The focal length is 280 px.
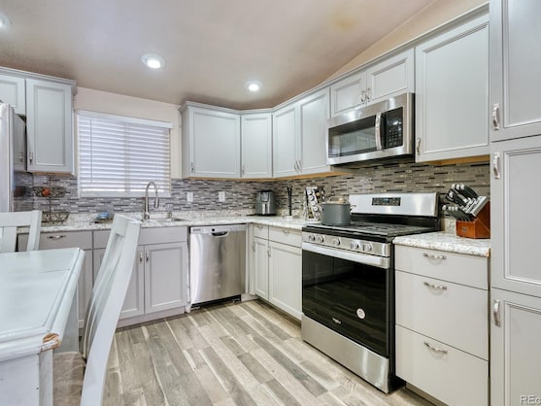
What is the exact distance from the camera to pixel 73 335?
1.37 meters

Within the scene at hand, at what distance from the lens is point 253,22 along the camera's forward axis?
2.17 meters

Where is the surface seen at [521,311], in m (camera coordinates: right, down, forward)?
(1.05, 0.45, 1.17)

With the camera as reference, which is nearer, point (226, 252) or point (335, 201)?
point (335, 201)

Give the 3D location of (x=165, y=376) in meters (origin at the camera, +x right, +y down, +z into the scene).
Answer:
(-0.66, 1.10, 1.79)

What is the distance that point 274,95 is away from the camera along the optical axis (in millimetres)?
3290

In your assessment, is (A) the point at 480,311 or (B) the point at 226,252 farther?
(B) the point at 226,252

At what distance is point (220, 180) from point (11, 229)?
2.17 metres

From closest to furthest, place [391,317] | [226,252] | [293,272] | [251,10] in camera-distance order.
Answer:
[391,317] < [251,10] < [293,272] < [226,252]

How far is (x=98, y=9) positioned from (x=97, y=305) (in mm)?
2024

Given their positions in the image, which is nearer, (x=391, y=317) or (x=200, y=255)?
(x=391, y=317)

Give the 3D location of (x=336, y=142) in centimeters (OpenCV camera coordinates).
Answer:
(56, -52, 239)

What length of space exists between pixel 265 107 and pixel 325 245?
88.3 inches

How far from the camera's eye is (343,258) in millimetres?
1855

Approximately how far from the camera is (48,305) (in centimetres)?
68

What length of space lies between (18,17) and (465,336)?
3352 millimetres

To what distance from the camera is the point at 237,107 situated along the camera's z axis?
3480mm

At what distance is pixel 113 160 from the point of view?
2.95 m

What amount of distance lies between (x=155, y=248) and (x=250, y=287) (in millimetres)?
1056

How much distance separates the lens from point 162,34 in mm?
2222

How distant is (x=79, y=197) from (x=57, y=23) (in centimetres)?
148

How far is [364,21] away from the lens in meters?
2.21

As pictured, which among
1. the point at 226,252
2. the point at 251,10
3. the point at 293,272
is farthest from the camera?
the point at 226,252
